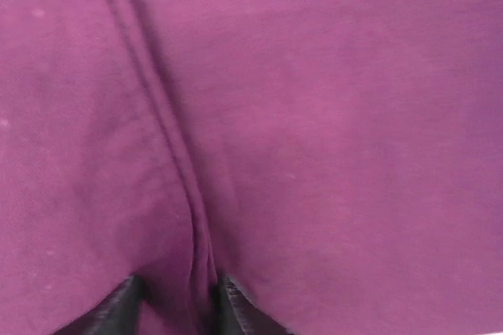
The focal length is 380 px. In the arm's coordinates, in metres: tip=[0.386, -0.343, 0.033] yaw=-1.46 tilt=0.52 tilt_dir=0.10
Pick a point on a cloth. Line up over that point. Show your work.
Cloth: pixel (296, 139)
Spot straight below the gripper: (179, 280)
Gap right in the picture ≈ 0.044 m
Gap up in the picture ≈ 0.053 m
Picture right, in the arm's axes = (cos(yaw), sin(yaw)) = (cos(-1.46), sin(-1.46)) = (0.111, -0.994)
Picture up, in the arm's axes = (-sin(yaw), cos(yaw)) = (0.994, 0.111)
Move = gap right × picture right + gap up × picture up = 0.044 × (0.111, -0.994) + 0.053 × (0.994, 0.111) = (0.058, -0.038) m
Target = tip + move = (0.386, -0.343) + (0.058, -0.038) = (0.444, -0.381) m
Distance to move = √(0.058² + (-0.038)²) = 0.069 m
Lined up before the move (within 0.02 m)? 0.069 ≥ 0.02, so no
